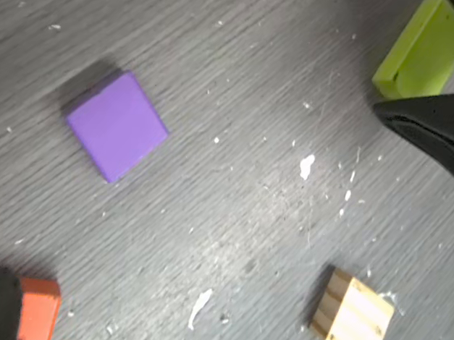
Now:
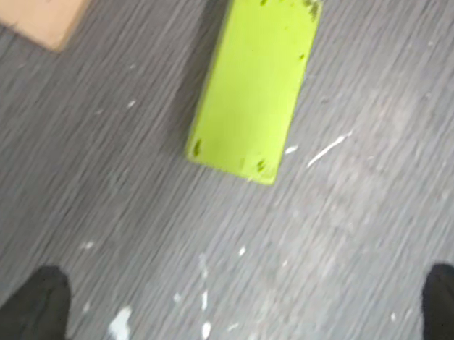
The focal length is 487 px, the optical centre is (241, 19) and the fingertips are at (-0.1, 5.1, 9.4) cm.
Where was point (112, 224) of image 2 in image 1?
[322, 101]
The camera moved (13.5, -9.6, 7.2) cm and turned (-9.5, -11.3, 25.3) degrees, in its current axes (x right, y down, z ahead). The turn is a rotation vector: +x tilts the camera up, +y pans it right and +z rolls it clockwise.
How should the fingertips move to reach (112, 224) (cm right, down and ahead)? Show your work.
Same point in image 1: (322, 101)
Lens distortion: small
Without the rotation = (322, 101) rotated by (9.5, 11.3, -25.3) degrees = (433, -42)
Disparity in x = 433 - 112 = 321 px
Pixels from centre = 433 - 241 = 192 px
Depth = (focal length · move right - pixels from centre · move ahead) / disparity = (487 · 13.5 - 192 · 7.2) / 321 = (6574.5 - 1382.4) / 321 = 5192.1 / 321 = 16.2 cm
Right of the camera ≈ -4.3 cm
Down from the camera ≈ 6.4 cm
From the fingertips = (right, down, depth) - fingertips = (-4.3, 6.4, 16.2) - (-0.1, 5.1, 9.4) = (-4.2, 1.3, 6.8) cm
If I closed now, would that point be between the fingertips? no
